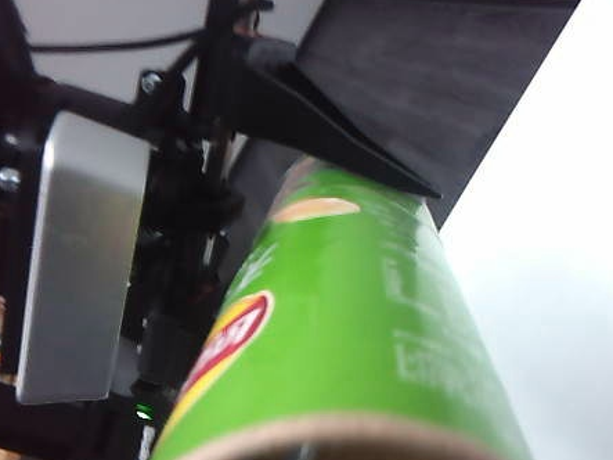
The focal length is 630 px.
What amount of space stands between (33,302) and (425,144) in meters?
2.01

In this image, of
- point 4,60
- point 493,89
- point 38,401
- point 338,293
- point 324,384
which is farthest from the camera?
point 493,89

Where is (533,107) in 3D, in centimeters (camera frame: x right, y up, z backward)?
(21.0, 11.3, -57.9)

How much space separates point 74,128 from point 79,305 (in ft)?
0.14

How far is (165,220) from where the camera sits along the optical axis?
23.1 centimetres

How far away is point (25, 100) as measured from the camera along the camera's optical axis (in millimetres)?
239

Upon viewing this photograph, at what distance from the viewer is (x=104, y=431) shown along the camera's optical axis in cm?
49.1

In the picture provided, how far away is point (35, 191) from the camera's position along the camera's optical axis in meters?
0.16

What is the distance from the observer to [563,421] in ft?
1.32

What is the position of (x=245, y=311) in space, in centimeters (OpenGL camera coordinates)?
(-1.1, -1.5, -11.8)

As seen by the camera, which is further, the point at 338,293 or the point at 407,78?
the point at 407,78

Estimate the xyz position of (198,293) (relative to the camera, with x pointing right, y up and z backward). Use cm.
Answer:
(-4.3, -2.5, -25.6)

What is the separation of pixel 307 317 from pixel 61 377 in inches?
3.36

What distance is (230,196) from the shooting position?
0.815ft

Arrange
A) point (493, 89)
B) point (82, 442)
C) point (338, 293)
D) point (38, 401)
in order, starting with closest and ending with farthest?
point (338, 293)
point (38, 401)
point (82, 442)
point (493, 89)

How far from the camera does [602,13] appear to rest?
55.8 centimetres

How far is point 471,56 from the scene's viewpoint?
207.9cm

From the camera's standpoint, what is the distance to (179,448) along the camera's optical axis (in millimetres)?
83

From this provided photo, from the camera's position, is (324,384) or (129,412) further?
(129,412)

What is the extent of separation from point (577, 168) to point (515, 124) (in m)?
0.11

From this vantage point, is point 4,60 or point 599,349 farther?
point 599,349

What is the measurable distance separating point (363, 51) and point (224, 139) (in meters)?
2.77

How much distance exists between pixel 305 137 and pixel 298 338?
0.12 m
